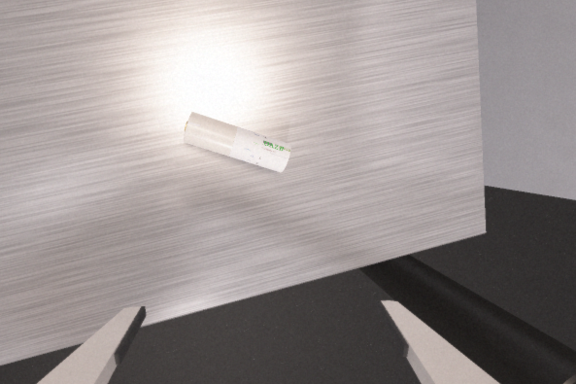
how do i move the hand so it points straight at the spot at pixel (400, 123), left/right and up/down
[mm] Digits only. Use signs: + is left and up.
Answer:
(-110, 66)
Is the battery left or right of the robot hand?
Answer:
left
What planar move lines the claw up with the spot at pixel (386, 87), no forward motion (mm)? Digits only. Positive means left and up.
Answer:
(-96, 92)
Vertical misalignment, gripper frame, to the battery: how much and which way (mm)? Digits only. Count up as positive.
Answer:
57
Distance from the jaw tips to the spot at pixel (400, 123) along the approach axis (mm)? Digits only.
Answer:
133
